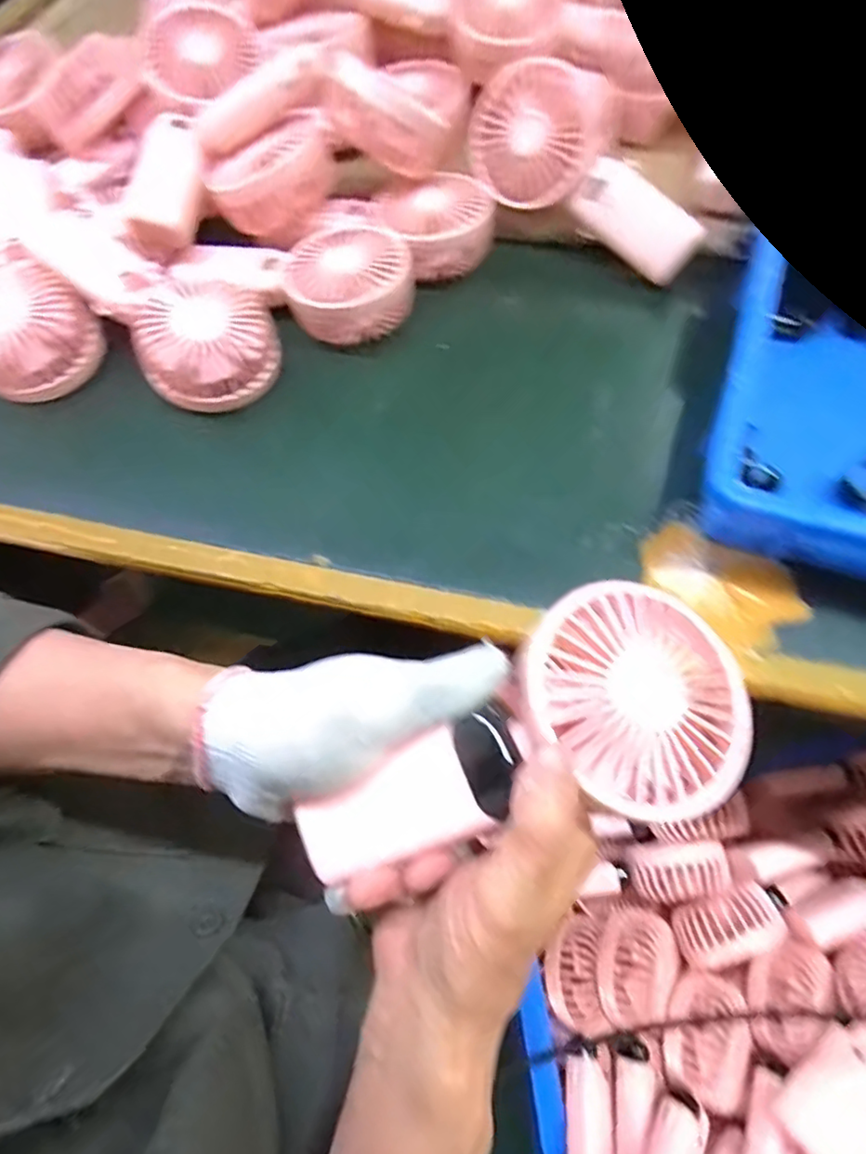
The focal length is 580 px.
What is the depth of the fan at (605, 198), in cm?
42.9
